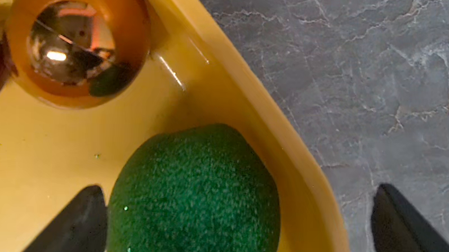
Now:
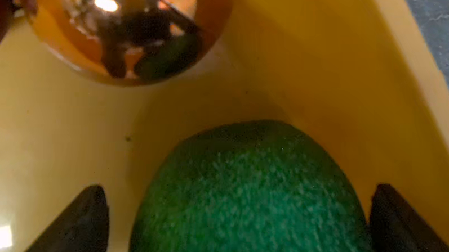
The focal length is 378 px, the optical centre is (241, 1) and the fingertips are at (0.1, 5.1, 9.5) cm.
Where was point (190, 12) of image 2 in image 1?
[112, 55]
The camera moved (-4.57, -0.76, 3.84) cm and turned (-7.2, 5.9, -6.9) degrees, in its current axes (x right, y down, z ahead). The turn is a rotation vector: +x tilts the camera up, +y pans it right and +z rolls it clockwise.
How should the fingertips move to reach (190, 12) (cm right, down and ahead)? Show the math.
Match in image 1: (112, 55)
Lens distortion: small
Corrected for the turn = (112, 55) rotated by (7.2, -5.9, 6.9) degrees = (65, -10)
Shift in x = 65 - 190 = -125 px
Pixels from centre = 65 - 241 = -176 px
Depth = (focal length × move right - pixels from centre × move ahead) / shift = (378 × (-4.57) - (-176) × 3.84) / (-125) = (-1727.46 - (-675.84)) / (-125) = -1051.62 / (-125) = 8.4 cm
Right of the camera = (x - centre x) × depth / focal length = (190 - 241) × 8.4 / 378 = -1.1 cm
Down from the camera = (y - centre y) × depth / focal length = (12 - 1) × 8.4 / 378 = 0.2 cm
From the fingertips = (right, down, depth) - fingertips = (-1.1, 0.2, 8.4) - (0.1, 5.1, 9.5) = (-1.2, -4.9, -1.1) cm
Between the fingers? no
